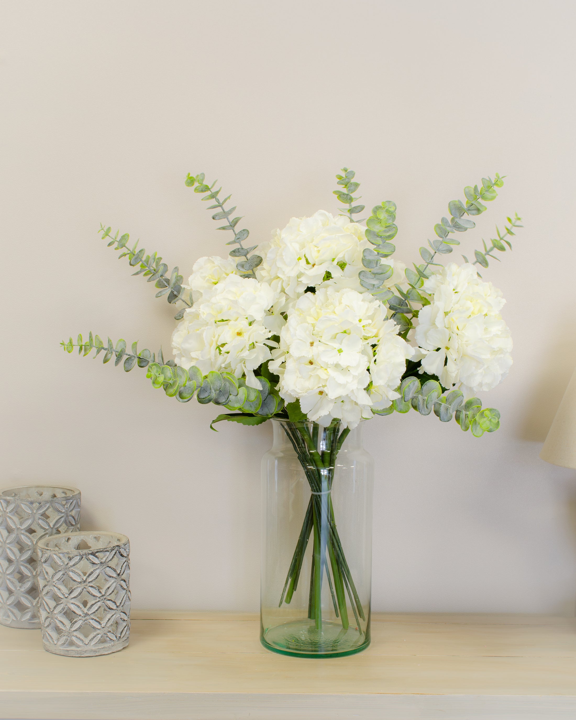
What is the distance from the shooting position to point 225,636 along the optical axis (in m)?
0.92

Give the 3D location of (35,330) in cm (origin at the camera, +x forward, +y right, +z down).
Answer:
(104, -44, -5)

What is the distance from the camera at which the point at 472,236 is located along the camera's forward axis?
1.03 metres

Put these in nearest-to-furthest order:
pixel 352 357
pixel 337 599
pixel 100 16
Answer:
pixel 352 357
pixel 337 599
pixel 100 16

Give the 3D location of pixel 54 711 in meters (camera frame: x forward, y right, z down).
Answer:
(0.76, -0.30, 0.44)

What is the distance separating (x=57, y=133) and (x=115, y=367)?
41 centimetres

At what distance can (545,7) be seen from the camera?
103cm

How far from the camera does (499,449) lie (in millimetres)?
1052

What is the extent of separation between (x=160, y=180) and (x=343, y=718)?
0.86 m

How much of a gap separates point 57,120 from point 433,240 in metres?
0.68

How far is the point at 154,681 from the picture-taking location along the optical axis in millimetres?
781

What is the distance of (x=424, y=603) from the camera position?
1.05 m

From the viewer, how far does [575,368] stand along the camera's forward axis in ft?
3.38

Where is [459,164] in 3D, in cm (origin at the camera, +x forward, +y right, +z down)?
(104, 30, -34)

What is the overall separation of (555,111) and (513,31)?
15cm

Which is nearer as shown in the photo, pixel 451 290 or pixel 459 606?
pixel 451 290

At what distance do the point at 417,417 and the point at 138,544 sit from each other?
534 mm

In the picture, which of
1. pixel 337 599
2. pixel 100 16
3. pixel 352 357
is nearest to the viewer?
pixel 352 357

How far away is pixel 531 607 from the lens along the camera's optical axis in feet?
3.45

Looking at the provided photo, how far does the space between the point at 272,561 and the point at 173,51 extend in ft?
2.81

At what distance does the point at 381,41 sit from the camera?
103cm

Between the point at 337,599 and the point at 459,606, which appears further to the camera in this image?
the point at 459,606

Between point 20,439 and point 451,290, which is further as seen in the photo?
point 20,439
